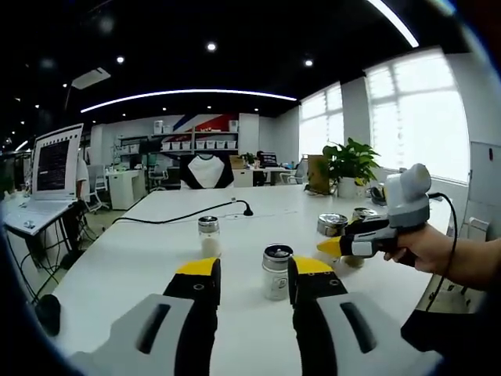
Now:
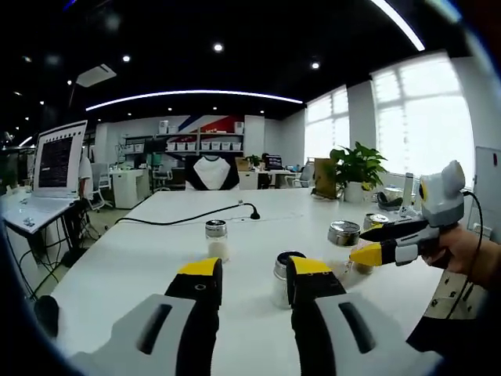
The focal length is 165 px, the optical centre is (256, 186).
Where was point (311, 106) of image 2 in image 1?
[305, 104]
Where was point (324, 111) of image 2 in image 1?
[318, 108]
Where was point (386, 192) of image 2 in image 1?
[380, 187]
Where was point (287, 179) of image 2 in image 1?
[282, 176]
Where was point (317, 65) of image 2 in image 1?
[310, 62]
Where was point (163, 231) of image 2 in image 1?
[158, 230]
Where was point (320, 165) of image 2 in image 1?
[314, 162]
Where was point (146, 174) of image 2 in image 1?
[142, 174]
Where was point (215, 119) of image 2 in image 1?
[210, 118]
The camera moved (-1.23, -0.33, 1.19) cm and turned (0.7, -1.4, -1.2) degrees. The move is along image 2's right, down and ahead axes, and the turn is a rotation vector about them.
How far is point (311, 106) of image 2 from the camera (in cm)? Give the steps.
In image 1: (305, 104)
Lens distortion: too large to triangulate
Depth by eye ~ 388.9 cm
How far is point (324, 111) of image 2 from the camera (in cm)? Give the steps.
In image 1: (318, 108)
Lens distortion: too large to triangulate
Depth by eye ~ 342.5 cm
